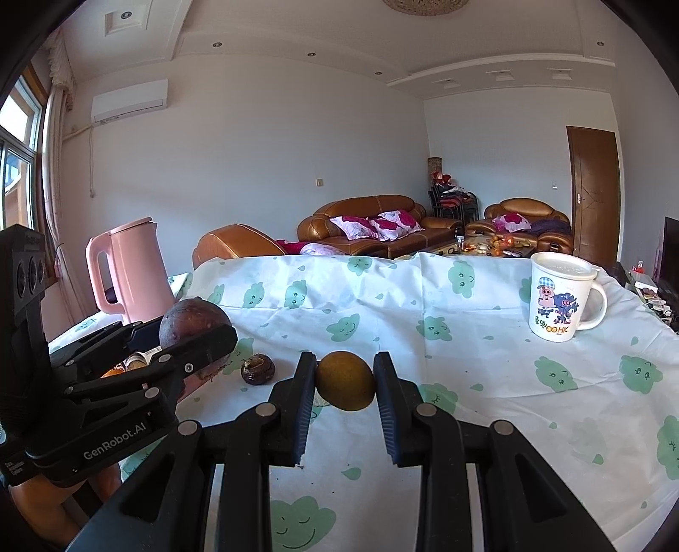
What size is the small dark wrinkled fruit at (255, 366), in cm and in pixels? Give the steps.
True span ≈ 3.3 cm
Opposite edges: (249, 357), (266, 383)
Span in pixels = √((266 − 249)² + (383 − 357)²) = 31 px
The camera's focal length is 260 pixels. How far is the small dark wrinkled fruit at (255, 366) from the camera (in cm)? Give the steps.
Depth = focal length × true span / span in pixels = 260 × 3.3 / 31 = 27.7 cm
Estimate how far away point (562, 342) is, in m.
0.24
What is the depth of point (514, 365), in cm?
23.1
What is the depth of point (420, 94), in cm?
353.1
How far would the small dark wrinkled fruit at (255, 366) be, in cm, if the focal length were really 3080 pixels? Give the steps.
Depth = focal length × true span / span in pixels = 3080 × 3.3 / 31 = 327.9 cm
